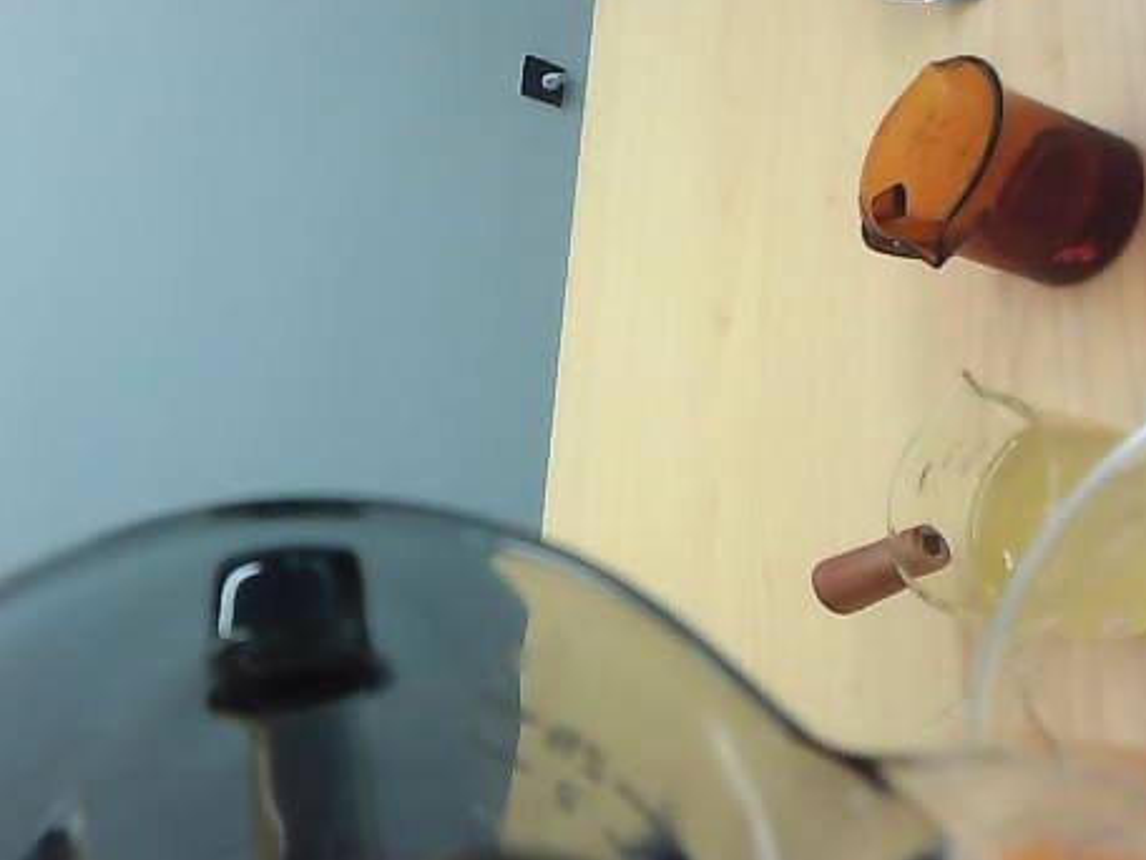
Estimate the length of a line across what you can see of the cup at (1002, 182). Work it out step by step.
True size ≈ 4.9 cm
Endpoints: (981, 263), (1025, 97)
Size in the image = √((1025 − 981)² + (263 − 97)²) = 172 px
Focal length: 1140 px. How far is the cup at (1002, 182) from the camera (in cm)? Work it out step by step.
Distance = focal length × true size ÷ size in the image = 1140 × 4.9 ÷ 172 = 32.5 cm
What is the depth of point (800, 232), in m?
0.51
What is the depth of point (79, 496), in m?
1.62
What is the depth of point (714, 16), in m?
0.65
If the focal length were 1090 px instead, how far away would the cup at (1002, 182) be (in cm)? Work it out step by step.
Distance = focal length × true size ÷ size in the image = 1090 × 4.9 ÷ 172 = 31.1 cm
